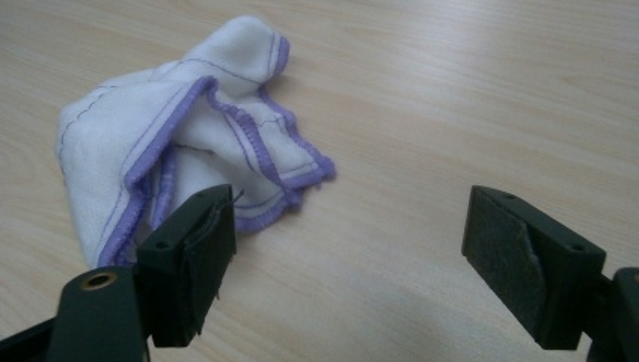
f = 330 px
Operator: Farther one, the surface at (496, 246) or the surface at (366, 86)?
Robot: surface at (366, 86)
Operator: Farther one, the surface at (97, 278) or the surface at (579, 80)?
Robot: surface at (579, 80)
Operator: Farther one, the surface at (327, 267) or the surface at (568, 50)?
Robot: surface at (568, 50)
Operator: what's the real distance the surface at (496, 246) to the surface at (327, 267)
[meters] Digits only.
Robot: 0.075
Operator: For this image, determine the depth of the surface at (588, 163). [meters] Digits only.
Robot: 0.159
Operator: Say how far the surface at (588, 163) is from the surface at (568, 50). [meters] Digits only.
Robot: 0.089
